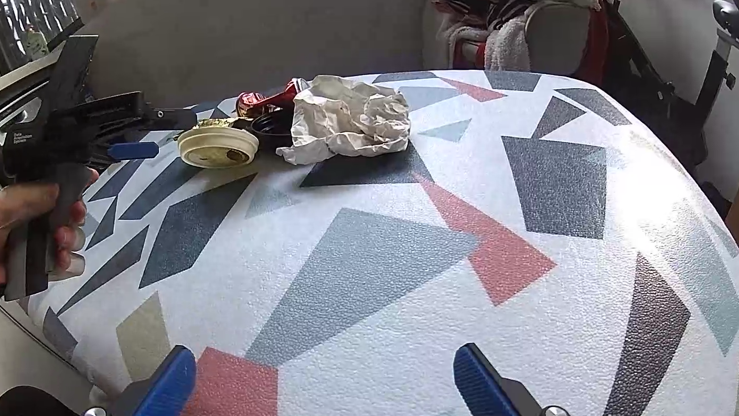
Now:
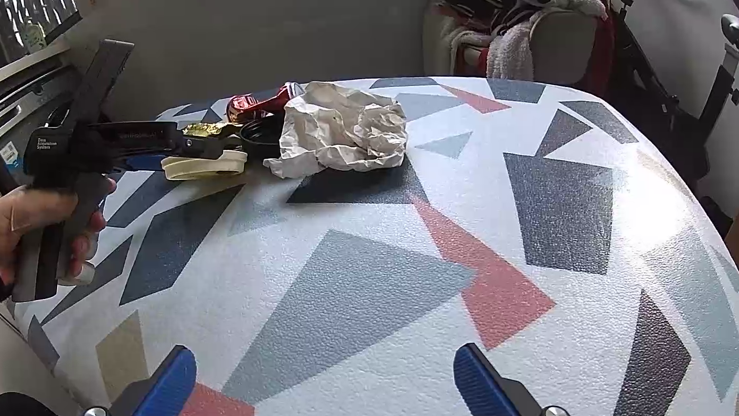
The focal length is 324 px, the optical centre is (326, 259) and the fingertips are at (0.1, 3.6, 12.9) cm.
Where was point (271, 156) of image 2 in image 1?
[284, 145]
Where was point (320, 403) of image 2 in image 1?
[341, 360]
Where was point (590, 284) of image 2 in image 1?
[588, 247]
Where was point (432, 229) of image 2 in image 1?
[438, 203]
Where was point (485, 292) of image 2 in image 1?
[489, 256]
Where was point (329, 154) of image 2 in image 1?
[338, 141]
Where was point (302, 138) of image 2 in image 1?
[312, 127]
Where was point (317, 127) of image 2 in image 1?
[325, 117]
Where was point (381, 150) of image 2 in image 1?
[386, 136]
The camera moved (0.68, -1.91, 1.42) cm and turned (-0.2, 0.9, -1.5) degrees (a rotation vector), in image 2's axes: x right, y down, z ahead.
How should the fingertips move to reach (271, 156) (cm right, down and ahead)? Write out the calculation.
In image 1: (284, 145)
Lens distortion: too large to triangulate
Estimated depth ≈ 30.9 cm
Right of the camera ≈ -5.4 cm
Down from the camera ≈ -10.3 cm
Offset = (right, down, depth) - fingertips = (-5.4, -10.3, 30.9) - (0.1, 3.6, 12.9) = (-5.5, -13.9, 18.0) cm
Between the fingers? no
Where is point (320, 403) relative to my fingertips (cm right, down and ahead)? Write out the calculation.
In image 1: (341, 360)
Lens distortion: too large to triangulate
Estimated depth ≈ 14.8 cm
Right of the camera ≈ -0.3 cm
Down from the camera ≈ 7.1 cm
Offset = (right, down, depth) - fingertips = (-0.3, 7.1, 14.8) - (0.1, 3.6, 12.9) = (-0.4, 3.5, 1.9) cm
Between the fingers? no
